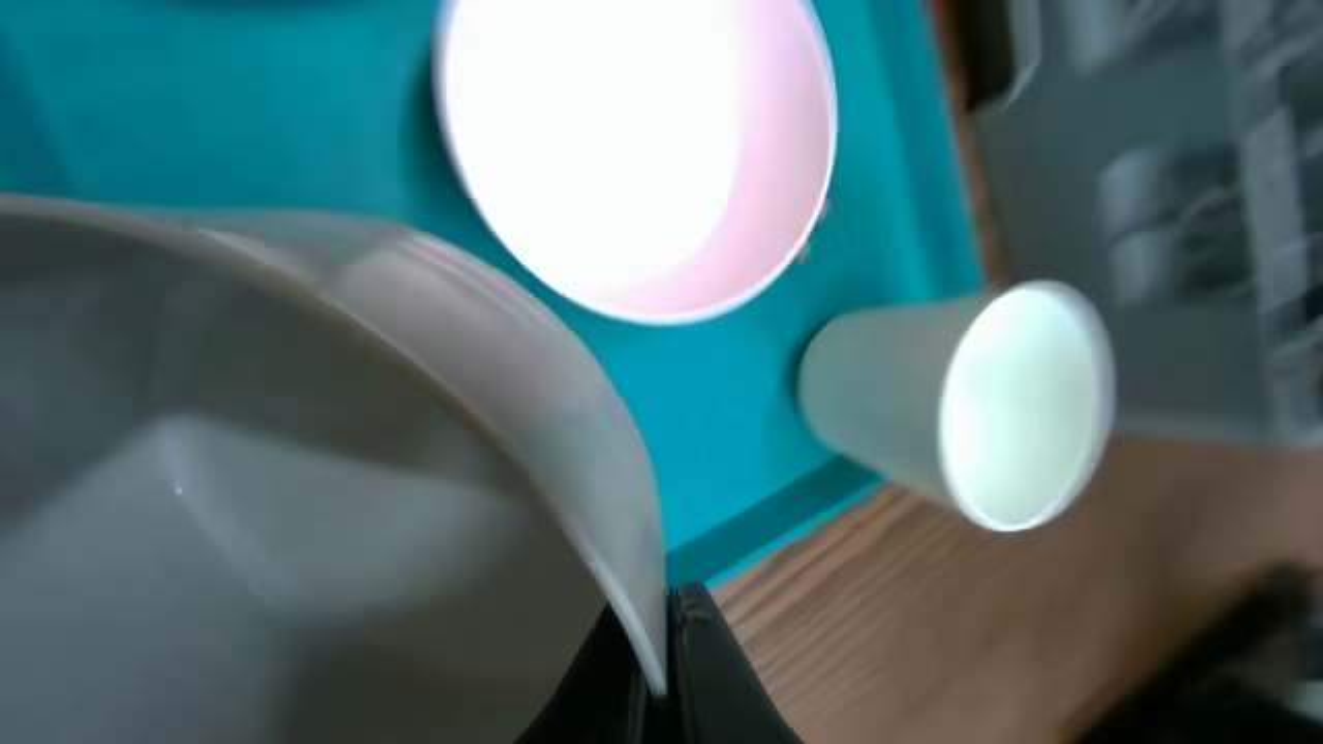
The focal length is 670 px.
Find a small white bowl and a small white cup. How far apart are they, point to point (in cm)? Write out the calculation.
Small white bowl: pixel (641, 112), depth ≈ 23.0 cm
Small white cup: pixel (985, 420), depth ≈ 24.3 cm
Offset in the image plane ≈ 16.3 cm
Depth offset = 24.3 − 23.0 = 1.3 cm
Distance = √(offset in the image plane² + depth offset²) = √(16.3² + 1.3²) = 16.4 cm
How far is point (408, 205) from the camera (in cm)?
20.9
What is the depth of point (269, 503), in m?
0.127
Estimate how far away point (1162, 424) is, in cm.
29.4
